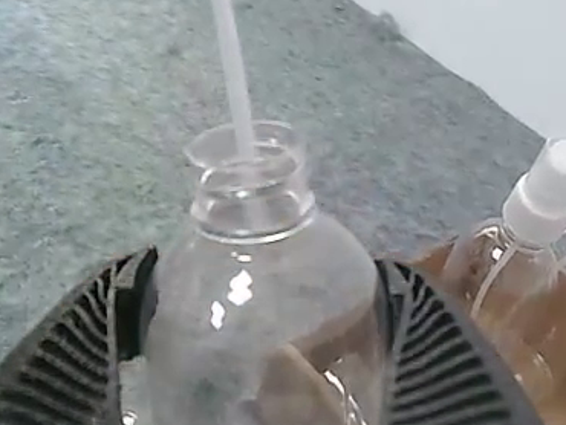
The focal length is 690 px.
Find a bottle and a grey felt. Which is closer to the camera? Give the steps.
Bottle: pixel (266, 350), depth ≈ 11.1 cm
Grey felt: pixel (5, 75), depth ≈ 43.5 cm
Comparison: 11.1 < 43.5
Closer to the camera: bottle
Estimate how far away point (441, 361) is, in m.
0.097
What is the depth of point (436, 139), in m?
0.502
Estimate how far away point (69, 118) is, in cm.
42.1
